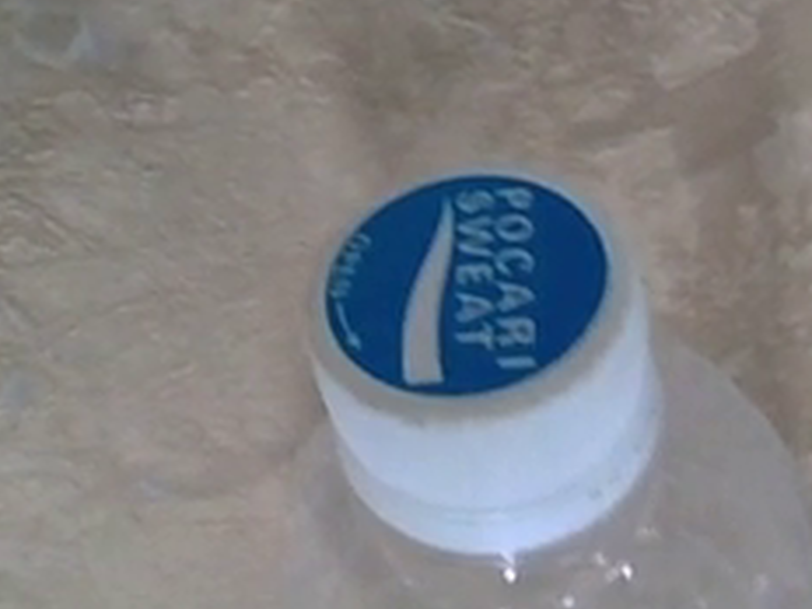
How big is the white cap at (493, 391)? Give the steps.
Physical size ≈ 3.4 cm
Edge pixels: (441, 178), (533, 549)
Size in the image = sqrt((533 - 441)^2 + (549 - 178)^2) = 382 px
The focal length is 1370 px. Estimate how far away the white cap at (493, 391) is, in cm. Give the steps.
Distance = focal length * physical size / size in the image = 1370 * 3.4 / 382 = 12.2 cm
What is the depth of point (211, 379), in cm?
15.6
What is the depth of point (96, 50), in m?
0.122
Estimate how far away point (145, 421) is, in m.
0.154
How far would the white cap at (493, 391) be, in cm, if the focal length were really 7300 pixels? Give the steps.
Distance = focal length * physical size / size in the image = 7300 * 3.4 / 382 = 65.0 cm
